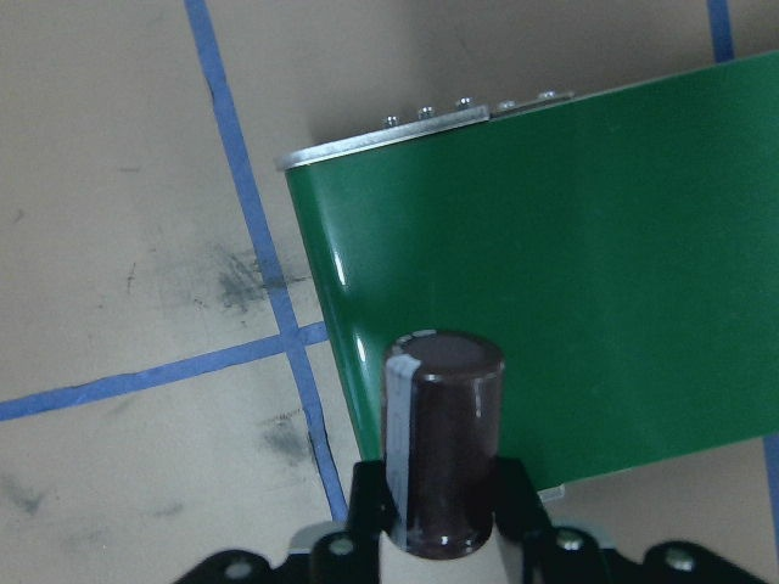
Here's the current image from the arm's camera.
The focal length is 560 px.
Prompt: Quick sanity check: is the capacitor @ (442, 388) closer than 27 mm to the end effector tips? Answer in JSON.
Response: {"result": false}

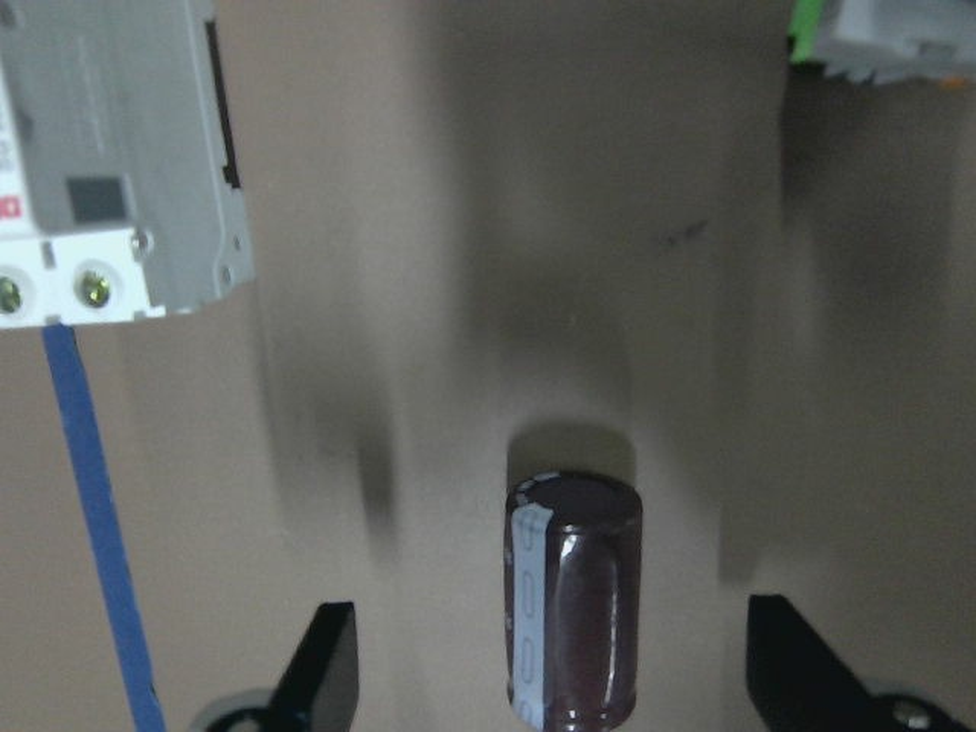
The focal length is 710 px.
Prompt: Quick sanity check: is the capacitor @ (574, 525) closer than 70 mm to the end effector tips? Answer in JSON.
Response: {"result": true}

